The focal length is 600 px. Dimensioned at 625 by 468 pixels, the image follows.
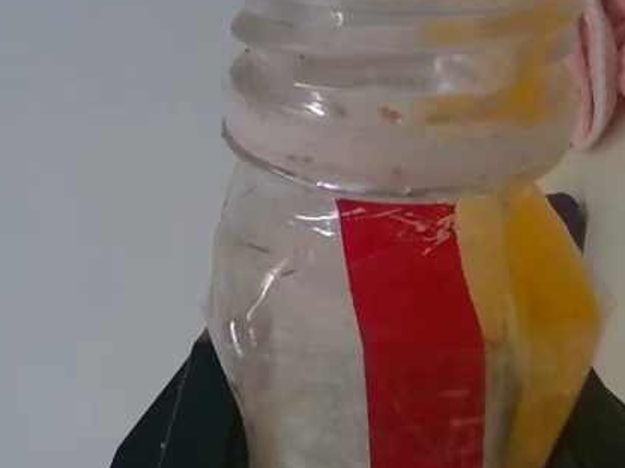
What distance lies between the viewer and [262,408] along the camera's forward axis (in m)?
0.06

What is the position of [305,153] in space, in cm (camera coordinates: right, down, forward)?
(-0.1, -0.9, 6.6)

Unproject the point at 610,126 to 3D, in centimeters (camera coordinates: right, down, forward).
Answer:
(24.1, -8.7, 47.7)

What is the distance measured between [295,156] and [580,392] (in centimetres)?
4.1

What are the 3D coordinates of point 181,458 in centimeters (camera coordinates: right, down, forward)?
(-1.4, 2.4, 6.1)

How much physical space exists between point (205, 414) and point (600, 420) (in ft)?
0.14

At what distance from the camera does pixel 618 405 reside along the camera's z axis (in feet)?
0.21

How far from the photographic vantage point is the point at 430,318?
59 millimetres

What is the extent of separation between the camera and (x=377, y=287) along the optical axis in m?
0.06

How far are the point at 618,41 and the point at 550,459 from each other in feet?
1.53

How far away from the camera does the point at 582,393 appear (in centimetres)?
6.4

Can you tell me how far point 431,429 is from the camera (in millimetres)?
61

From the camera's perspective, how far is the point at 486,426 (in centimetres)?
6.0

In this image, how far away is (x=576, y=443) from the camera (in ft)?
0.20

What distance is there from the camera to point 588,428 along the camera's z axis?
2.40 inches

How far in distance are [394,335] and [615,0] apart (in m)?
0.49

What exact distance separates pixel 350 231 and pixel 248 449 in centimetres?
2.8

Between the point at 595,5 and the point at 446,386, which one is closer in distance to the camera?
the point at 446,386

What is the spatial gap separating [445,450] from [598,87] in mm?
456

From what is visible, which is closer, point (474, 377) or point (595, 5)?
point (474, 377)
